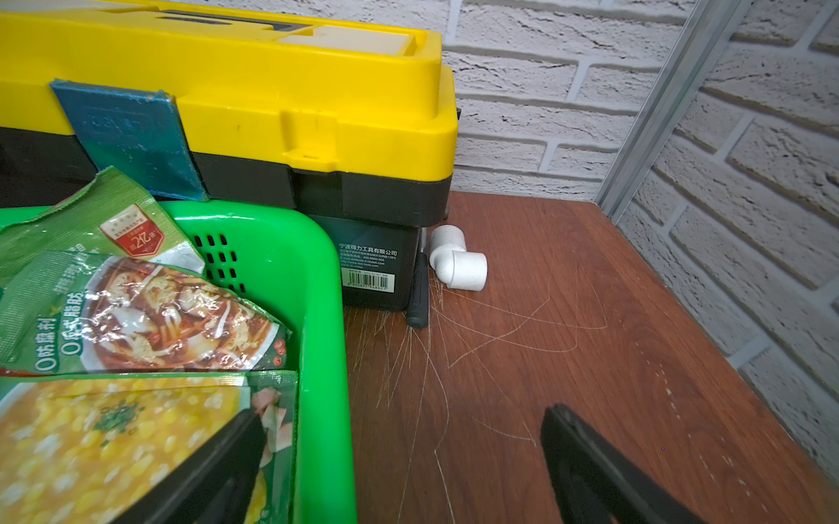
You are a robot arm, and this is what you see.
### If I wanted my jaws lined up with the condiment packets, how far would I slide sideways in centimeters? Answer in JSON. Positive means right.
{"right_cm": -14.8}

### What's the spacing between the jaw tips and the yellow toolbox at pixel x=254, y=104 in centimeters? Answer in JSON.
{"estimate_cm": 14.9}

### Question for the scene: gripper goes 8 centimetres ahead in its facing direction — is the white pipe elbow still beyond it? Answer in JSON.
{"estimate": true}

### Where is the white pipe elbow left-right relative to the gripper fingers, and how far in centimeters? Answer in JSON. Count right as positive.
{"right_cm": 4.3}

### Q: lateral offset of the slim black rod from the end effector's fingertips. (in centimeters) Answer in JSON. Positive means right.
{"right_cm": 1.0}

